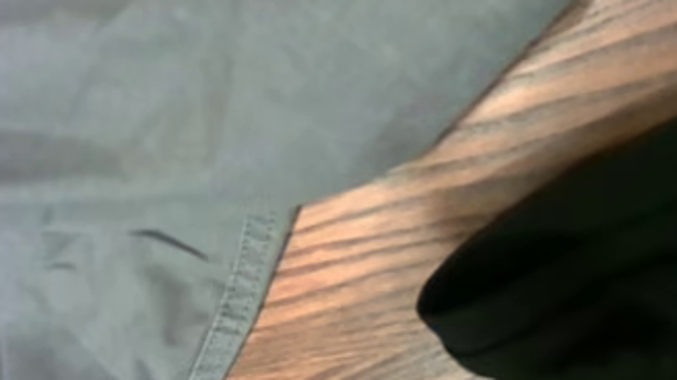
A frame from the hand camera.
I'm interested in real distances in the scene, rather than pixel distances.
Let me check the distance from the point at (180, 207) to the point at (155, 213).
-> 10 millimetres
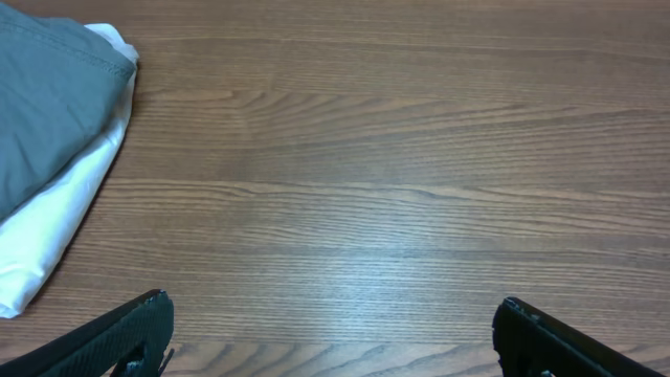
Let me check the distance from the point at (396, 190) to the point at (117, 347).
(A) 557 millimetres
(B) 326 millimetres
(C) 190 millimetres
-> (B)
